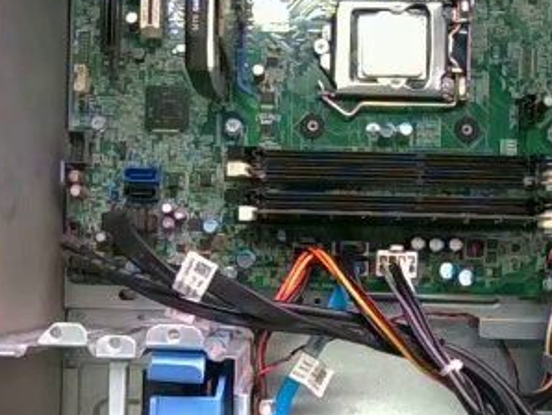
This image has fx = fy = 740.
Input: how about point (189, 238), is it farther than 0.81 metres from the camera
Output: no
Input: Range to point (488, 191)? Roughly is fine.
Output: Close to 35 centimetres.
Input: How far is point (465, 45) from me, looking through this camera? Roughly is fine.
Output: The depth is 37 centimetres.
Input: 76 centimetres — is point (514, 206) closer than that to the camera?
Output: yes
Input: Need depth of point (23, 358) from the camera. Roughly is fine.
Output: Depth: 31 centimetres.
